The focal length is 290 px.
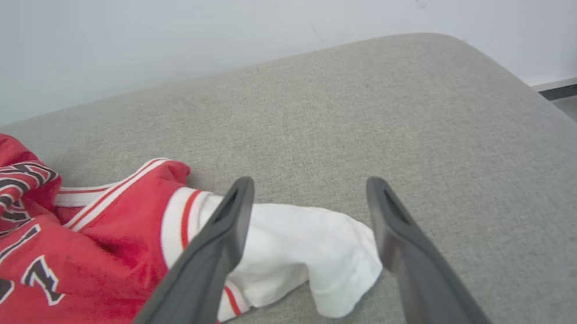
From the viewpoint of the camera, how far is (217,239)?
80mm

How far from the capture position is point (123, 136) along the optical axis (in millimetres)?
314

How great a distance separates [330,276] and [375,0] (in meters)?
0.535

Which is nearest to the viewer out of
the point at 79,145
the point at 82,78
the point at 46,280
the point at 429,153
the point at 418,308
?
the point at 418,308

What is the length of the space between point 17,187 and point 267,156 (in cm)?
18.2

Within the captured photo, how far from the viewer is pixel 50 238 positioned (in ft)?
0.555

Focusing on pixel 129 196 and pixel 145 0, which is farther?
pixel 145 0

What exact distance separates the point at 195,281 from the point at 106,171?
0.256m

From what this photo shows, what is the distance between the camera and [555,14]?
0.553 metres

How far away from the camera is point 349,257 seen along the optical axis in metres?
0.151

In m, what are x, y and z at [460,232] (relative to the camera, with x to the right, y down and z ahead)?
(0.110, 0.045, 0.174)

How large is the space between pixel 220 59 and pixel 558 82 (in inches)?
31.20

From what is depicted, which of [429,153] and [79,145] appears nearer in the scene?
[429,153]

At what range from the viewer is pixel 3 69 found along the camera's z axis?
21.44 inches

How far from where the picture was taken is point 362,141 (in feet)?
0.795

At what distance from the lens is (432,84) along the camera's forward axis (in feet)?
0.944

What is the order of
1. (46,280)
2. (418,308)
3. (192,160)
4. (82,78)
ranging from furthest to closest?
(82,78) → (192,160) → (46,280) → (418,308)

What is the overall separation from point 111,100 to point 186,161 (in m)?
0.231

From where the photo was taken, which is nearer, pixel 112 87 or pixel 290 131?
pixel 290 131

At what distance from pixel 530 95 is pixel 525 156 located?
0.097 meters

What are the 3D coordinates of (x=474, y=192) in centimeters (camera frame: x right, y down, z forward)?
(13.1, 2.1, 19.1)

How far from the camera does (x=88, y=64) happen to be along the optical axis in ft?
1.821

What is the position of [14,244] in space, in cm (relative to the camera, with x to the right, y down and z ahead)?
(-16.7, 5.0, 17.3)
